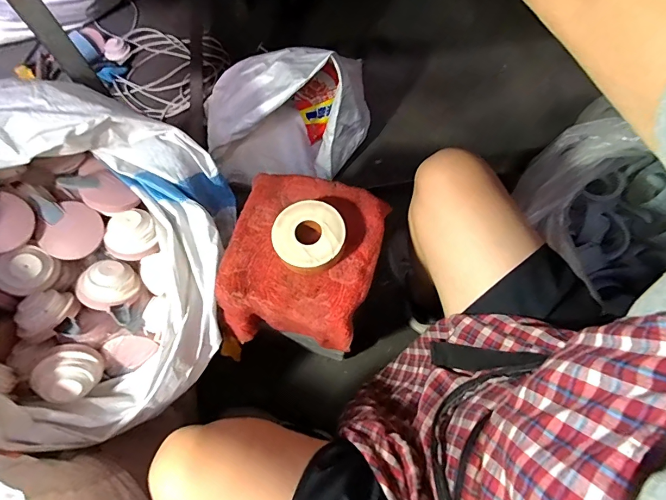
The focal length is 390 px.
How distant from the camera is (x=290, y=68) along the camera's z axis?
31.52 inches

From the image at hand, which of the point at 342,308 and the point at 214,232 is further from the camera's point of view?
the point at 214,232

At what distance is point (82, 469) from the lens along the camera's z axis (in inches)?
19.12

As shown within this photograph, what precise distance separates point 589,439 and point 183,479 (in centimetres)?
35.4

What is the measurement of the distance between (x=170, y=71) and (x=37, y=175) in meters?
0.762

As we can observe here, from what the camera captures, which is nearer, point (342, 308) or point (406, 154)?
point (342, 308)

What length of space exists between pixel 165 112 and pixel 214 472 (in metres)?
1.086

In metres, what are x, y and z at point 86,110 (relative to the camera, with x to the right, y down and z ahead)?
(-0.318, -0.180, 0.504)

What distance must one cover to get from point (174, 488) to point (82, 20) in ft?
5.059

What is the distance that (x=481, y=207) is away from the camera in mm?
474

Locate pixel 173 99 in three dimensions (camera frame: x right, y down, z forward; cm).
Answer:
(-48.5, -45.8, 118.7)

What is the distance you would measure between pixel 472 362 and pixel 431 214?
7.68 inches

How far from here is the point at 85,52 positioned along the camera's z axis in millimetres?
1238

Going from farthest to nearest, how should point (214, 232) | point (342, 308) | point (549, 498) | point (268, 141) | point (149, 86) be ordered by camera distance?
point (149, 86)
point (268, 141)
point (214, 232)
point (342, 308)
point (549, 498)

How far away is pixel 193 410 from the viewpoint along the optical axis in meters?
0.791

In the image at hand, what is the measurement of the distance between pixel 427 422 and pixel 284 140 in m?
0.790

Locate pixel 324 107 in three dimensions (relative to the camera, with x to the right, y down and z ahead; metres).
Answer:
(-0.021, -0.360, 0.986)

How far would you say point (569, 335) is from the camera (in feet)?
1.353

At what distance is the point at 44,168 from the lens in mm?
624

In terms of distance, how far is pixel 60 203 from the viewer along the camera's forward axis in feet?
1.922

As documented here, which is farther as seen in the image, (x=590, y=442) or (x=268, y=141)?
(x=268, y=141)

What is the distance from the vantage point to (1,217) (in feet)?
1.772

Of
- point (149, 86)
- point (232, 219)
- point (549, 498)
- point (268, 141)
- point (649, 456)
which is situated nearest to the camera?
point (649, 456)
